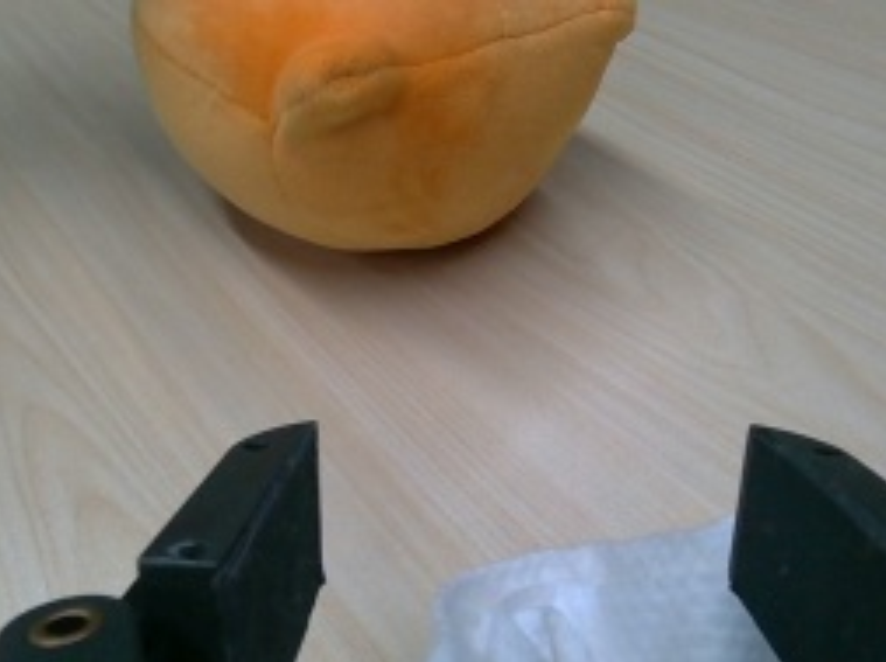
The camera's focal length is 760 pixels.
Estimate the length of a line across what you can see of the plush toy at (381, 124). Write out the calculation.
Actual span ≈ 11.5 cm
Endpoints: (162, 124), (576, 124)
Span in pixels = 576 − 162 = 414 px
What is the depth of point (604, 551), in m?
0.152
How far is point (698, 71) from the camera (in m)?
0.321
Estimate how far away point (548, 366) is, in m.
0.215
